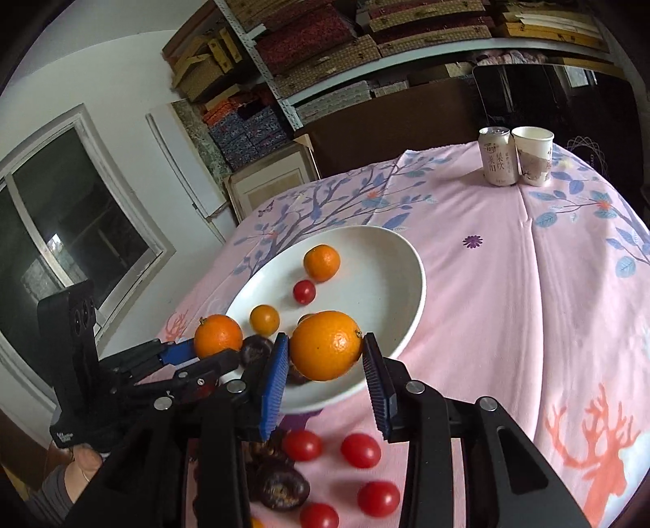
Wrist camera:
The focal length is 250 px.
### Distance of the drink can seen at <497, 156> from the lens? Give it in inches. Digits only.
11.3

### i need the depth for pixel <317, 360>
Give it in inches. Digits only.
4.7

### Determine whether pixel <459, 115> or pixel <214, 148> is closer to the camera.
pixel <459, 115>

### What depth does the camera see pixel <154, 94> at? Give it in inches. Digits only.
38.7

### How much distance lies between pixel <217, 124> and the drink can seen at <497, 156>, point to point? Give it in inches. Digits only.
64.4

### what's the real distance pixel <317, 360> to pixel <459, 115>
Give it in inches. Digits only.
46.2

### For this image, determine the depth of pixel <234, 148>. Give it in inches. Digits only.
55.7

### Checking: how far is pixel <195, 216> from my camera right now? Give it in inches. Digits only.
53.4

